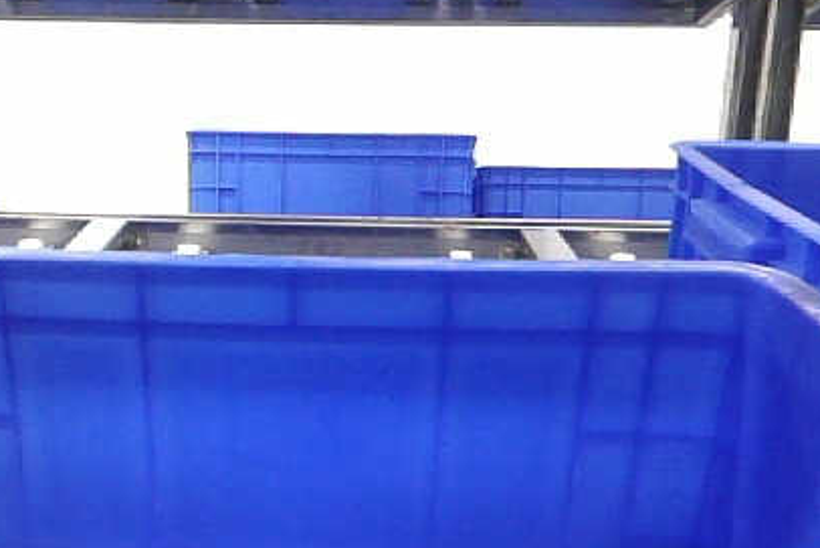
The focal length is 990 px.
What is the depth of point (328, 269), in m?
0.445
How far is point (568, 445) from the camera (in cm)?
47.5
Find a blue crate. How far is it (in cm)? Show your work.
Pixel: (370, 174)
Edges: (190, 172), (470, 176)
Span in pixels = √((470 − 190)² + (176 − 172)²) = 280 px
Real span ≈ 42.4 cm
Distance = focal length × real span / span in pixels = 990 × 42.4 / 280 = 149.9 cm
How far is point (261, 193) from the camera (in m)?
1.517
